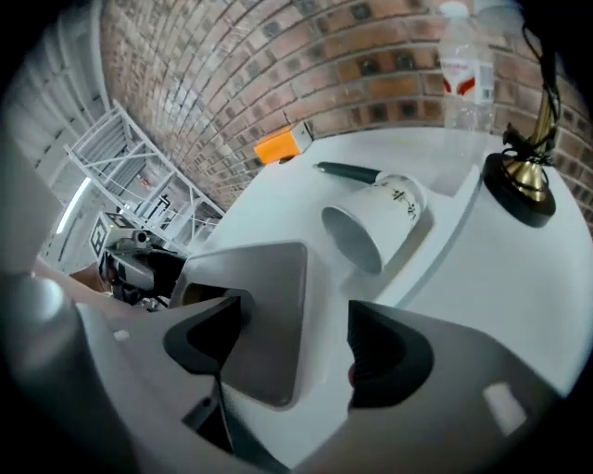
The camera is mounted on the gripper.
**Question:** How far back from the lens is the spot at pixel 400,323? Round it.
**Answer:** 4 cm

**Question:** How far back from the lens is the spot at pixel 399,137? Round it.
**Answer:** 23 cm

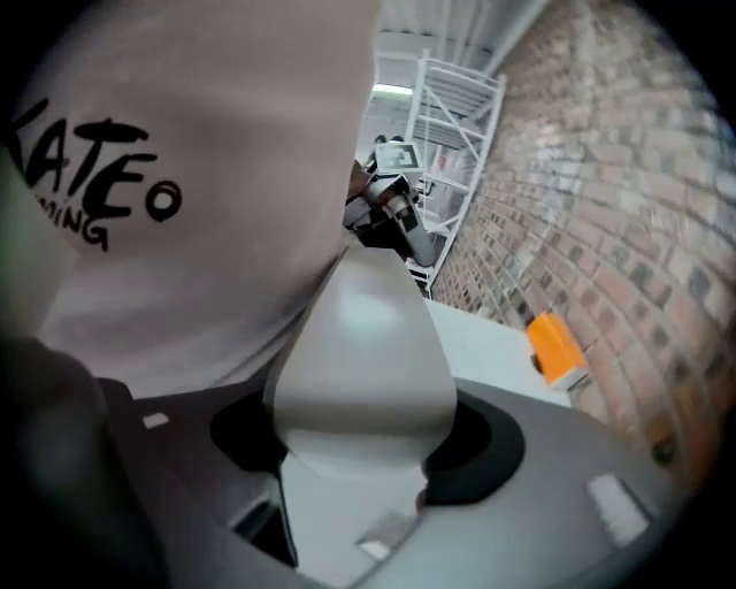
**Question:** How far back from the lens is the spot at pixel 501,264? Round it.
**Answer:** 69 cm

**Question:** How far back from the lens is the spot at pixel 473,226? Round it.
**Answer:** 113 cm

